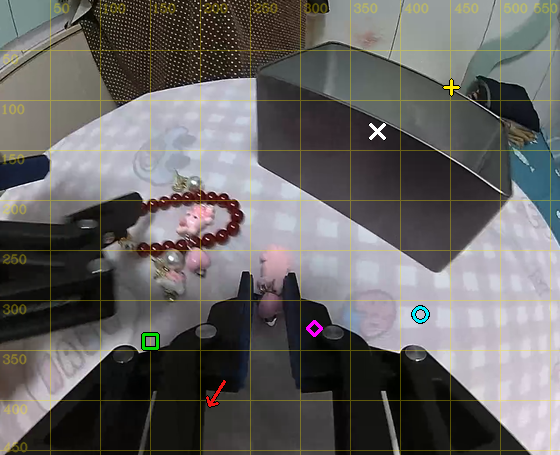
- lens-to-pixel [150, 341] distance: 0.110 m
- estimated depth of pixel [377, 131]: 0.107 m
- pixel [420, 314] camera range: 0.124 m
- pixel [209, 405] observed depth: 0.097 m
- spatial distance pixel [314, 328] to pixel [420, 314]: 0.074 m
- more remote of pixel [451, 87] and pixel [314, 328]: Pixel [451, 87]
